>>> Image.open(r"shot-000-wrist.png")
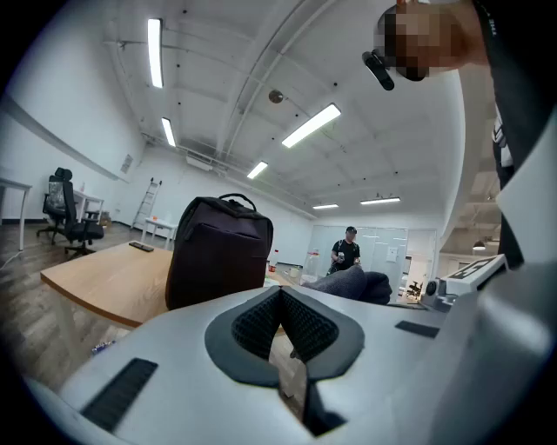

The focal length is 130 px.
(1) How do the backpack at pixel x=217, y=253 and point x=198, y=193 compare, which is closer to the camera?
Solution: backpack at pixel x=217, y=253
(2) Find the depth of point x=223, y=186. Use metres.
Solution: 4.71
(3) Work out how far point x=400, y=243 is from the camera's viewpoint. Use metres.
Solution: 3.45
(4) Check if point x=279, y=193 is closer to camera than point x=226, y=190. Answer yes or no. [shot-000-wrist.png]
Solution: no
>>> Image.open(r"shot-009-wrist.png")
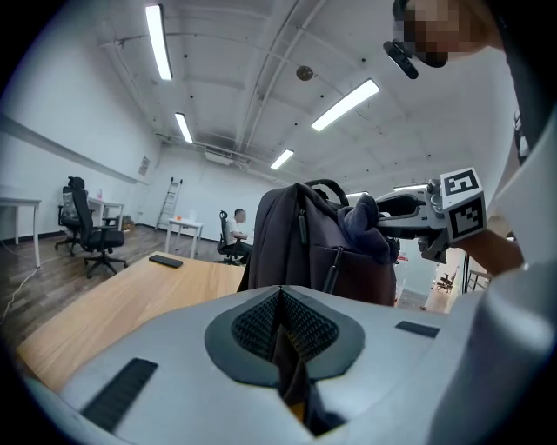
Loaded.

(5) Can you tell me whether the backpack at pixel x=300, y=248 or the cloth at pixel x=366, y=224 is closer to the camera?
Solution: backpack
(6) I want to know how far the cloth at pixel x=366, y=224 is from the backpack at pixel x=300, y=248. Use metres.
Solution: 0.11
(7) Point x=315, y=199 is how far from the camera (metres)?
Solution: 0.20
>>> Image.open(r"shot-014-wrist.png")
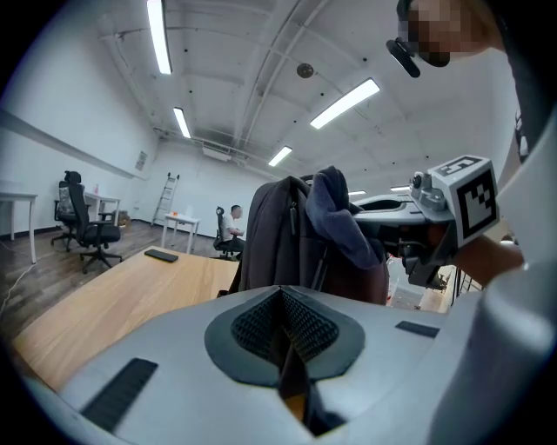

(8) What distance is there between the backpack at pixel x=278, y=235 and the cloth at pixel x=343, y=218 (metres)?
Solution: 0.07
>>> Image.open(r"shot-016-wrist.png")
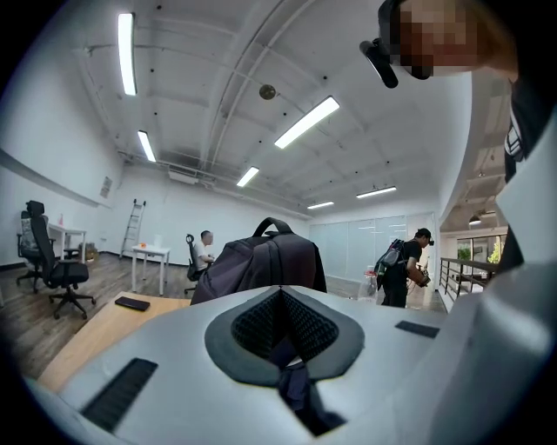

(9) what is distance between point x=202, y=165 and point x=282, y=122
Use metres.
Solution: 2.76
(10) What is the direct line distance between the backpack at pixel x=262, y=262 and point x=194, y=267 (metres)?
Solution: 2.43
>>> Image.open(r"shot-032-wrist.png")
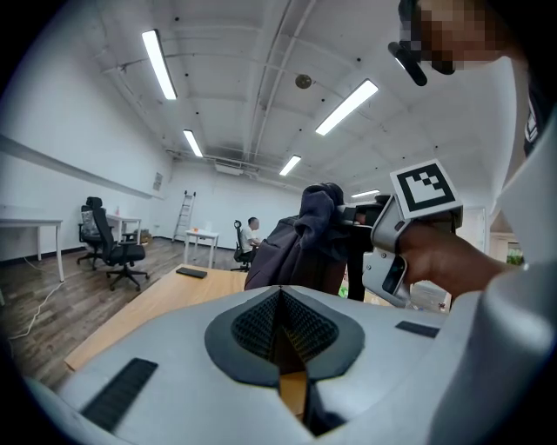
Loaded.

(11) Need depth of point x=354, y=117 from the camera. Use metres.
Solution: 2.19
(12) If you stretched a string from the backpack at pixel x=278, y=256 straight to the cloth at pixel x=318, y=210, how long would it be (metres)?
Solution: 0.12
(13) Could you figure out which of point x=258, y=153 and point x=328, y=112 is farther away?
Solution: point x=258, y=153
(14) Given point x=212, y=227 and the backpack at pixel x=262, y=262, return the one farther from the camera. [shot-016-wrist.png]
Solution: point x=212, y=227
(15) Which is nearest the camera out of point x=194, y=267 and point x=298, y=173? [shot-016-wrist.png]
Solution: point x=194, y=267
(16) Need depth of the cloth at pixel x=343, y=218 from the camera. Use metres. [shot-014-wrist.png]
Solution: 0.12
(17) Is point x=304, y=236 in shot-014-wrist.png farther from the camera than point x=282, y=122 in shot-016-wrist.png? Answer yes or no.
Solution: no
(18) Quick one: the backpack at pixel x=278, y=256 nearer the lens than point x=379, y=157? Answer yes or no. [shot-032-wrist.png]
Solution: yes
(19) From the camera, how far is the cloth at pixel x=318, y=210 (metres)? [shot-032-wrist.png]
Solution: 0.20
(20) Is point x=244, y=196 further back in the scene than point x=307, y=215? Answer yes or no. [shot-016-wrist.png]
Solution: no
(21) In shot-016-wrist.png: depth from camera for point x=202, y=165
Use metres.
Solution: 3.62
